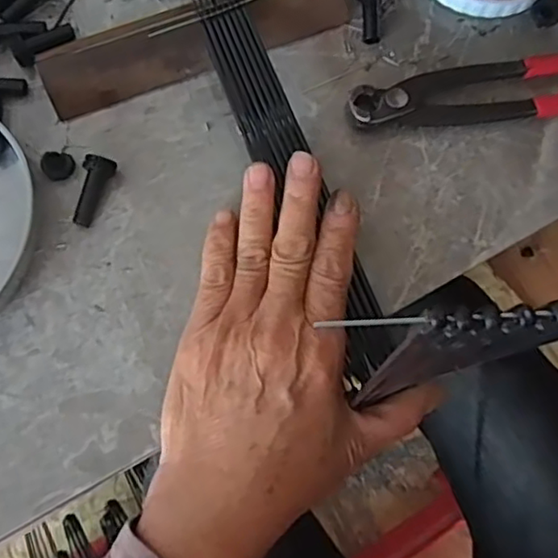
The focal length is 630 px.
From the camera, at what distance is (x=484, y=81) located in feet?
1.16

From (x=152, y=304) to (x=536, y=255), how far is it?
99.4 cm

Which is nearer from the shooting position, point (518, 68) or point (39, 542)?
point (518, 68)

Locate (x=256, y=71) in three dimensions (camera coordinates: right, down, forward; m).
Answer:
(-0.012, -0.114, 0.329)

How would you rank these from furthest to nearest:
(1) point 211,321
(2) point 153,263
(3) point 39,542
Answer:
(3) point 39,542 → (2) point 153,263 → (1) point 211,321

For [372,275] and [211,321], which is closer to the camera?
[211,321]

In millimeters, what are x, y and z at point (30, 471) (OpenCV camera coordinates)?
(-119, 90, 308)

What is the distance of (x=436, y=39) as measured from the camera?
365 millimetres

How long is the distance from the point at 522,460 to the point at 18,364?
1.275 ft

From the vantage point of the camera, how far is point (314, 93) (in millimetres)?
353

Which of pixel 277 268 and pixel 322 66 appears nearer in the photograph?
pixel 277 268

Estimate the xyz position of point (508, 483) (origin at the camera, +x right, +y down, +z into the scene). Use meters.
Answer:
(0.174, 0.152, 0.530)

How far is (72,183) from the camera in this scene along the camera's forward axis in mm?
335

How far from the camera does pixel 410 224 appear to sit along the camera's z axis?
1.116ft

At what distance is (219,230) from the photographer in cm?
31.9

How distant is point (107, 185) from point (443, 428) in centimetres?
37.3

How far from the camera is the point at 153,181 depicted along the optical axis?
13.29 inches

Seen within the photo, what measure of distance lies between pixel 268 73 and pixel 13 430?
0.736 feet

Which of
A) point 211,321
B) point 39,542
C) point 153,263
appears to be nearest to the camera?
point 211,321

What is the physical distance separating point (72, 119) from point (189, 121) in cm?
6.8

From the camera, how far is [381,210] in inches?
13.41

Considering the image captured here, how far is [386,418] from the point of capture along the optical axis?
12.17 inches

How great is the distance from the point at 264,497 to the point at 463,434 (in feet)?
1.05
